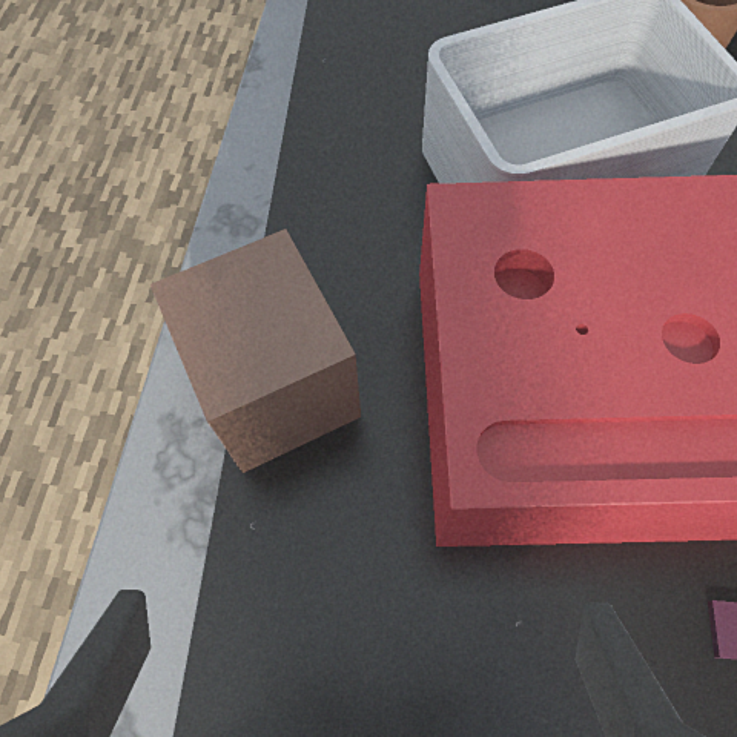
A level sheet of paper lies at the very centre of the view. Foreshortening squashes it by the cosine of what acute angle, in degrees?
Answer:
roughly 26 degrees
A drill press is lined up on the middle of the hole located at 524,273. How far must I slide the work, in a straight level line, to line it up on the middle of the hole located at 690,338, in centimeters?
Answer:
roughly 6.1 cm
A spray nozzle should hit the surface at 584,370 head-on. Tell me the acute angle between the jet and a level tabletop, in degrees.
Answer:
roughly 90 degrees
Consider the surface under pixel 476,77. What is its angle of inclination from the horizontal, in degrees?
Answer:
roughly 90 degrees
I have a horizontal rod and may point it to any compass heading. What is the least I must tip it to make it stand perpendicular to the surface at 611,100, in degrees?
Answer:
roughly 90 degrees
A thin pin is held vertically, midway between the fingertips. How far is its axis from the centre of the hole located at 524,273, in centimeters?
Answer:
roughly 13.7 cm
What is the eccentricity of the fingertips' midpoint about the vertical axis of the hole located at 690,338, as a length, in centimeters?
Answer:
roughly 14.8 cm
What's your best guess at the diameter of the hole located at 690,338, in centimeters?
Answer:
roughly 2.0 cm
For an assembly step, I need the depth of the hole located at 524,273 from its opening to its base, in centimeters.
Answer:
roughly 1.3 cm
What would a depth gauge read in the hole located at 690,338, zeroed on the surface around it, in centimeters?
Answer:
roughly 0.6 cm
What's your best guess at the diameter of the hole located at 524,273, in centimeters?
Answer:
roughly 2.2 cm
